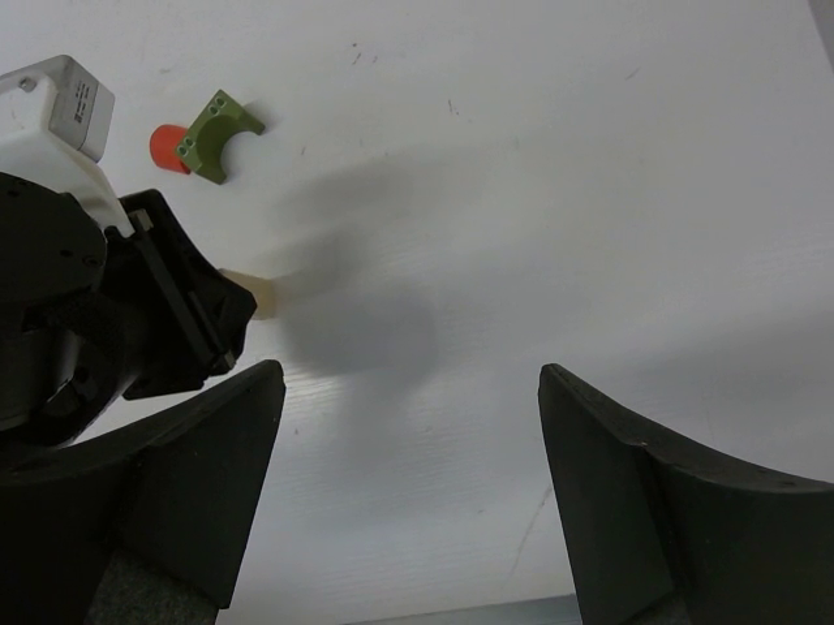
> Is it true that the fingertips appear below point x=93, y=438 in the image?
No.
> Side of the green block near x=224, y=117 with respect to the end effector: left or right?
Looks like left.
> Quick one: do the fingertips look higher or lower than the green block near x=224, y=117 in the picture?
In the picture, the fingertips appear lower than the green block near x=224, y=117.
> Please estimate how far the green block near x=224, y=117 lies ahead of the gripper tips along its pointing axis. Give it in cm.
Something like 27 cm.
